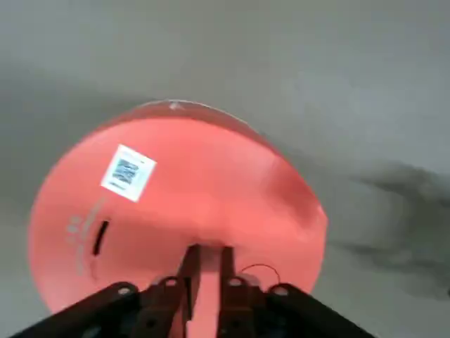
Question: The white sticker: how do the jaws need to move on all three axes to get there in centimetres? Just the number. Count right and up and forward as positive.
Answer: -4, 5, -1

